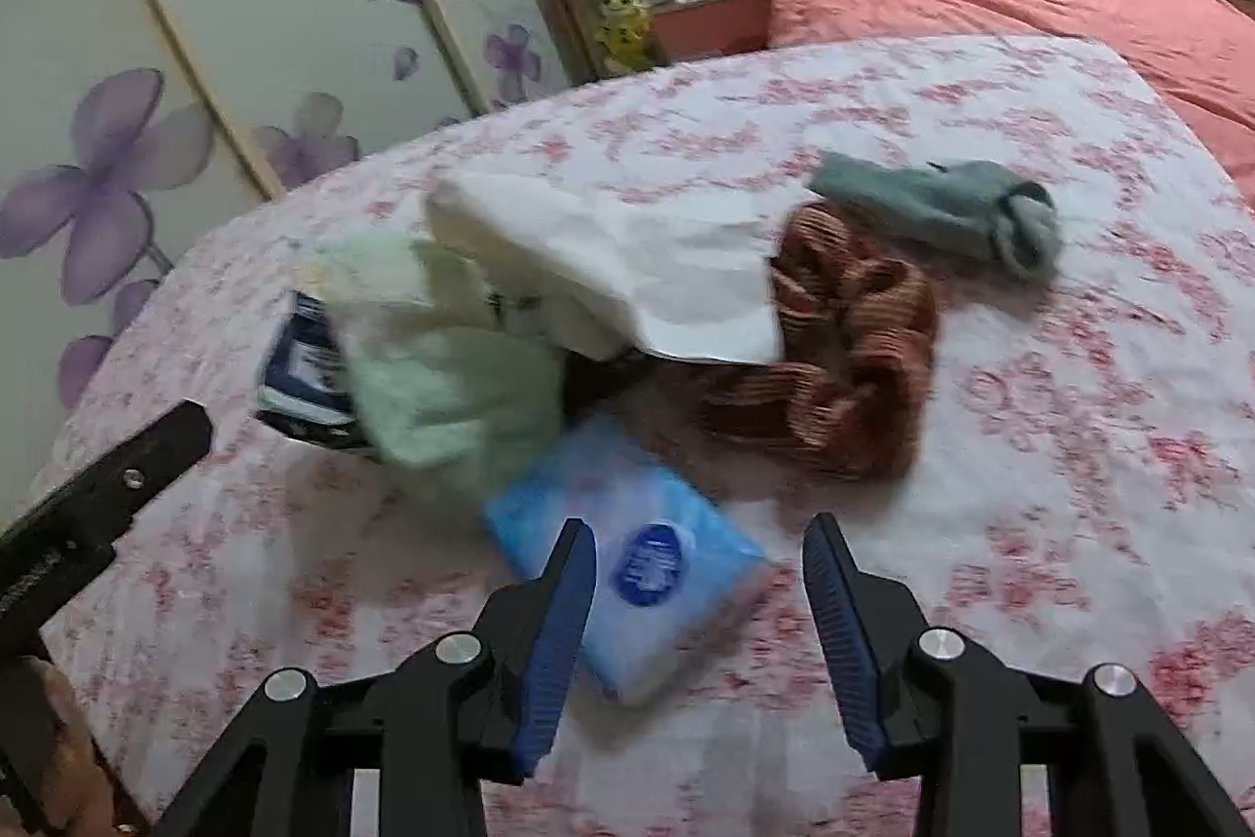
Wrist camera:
Query: With x increasing to the right across the image, is the x-coordinate of the blue tissue pack greater than that of the dark blue wrapper?
Result: yes
Query: If the left and right halves of the photo were swapped, would the dark blue wrapper end up in the left half?
Result: no
Query: Which image direction, left or right, takes a centred tool away from the grey-green cloth at (957, 209)?
Result: left
